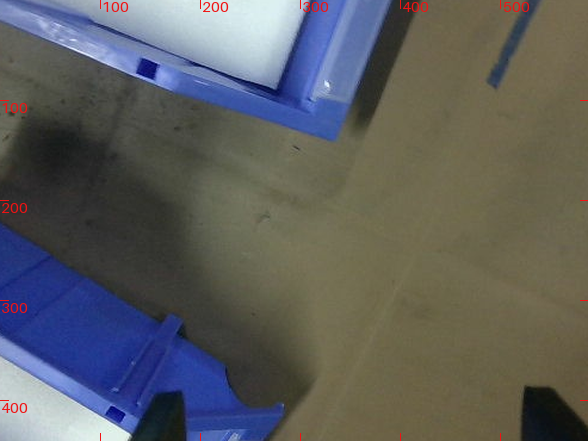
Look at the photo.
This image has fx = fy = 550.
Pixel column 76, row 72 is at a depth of 42.1cm.
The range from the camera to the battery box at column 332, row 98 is 36.0cm.
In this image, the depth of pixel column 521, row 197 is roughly 42.9cm.
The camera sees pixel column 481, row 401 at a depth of 47.1cm.
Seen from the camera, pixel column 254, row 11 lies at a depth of 38.2cm.
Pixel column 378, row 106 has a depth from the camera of 41.7cm.
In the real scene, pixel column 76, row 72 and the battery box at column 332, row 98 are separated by 20.2cm, point to point.
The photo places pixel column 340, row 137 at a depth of 42.4cm.
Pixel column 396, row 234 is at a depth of 44.0cm.
